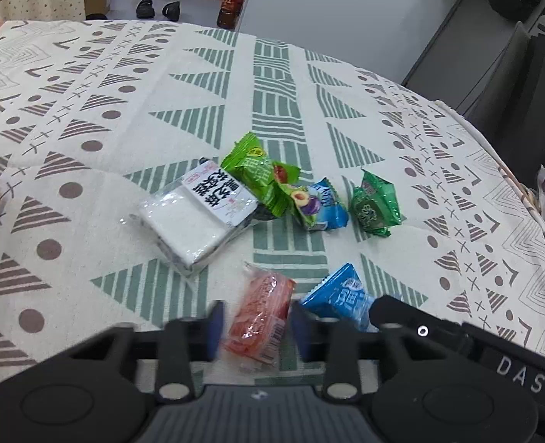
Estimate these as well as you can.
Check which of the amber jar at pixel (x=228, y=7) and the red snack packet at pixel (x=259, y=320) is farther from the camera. amber jar
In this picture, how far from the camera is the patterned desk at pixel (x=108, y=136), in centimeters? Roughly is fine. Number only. 20
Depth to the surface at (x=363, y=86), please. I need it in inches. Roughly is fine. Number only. 16
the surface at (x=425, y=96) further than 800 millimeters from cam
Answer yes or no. yes
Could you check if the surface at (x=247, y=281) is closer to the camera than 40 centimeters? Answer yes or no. yes
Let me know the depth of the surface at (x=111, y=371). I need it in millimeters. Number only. 58
